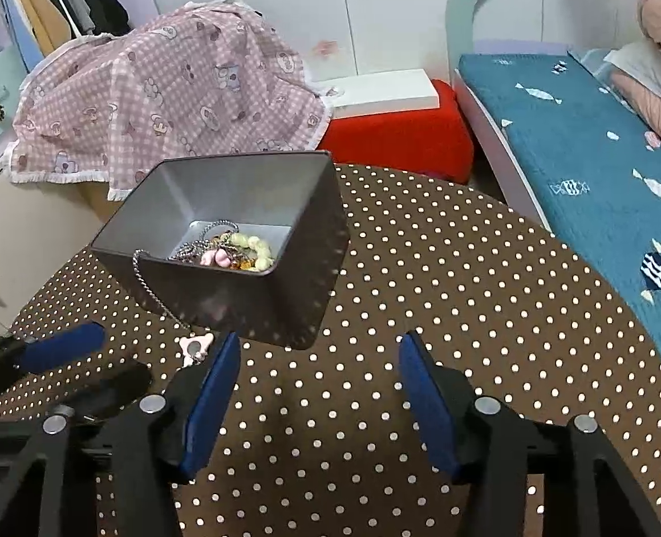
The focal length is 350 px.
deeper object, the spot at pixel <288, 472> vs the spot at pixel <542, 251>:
the spot at pixel <542, 251>
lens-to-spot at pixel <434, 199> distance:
252 millimetres
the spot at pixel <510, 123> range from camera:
794 millimetres
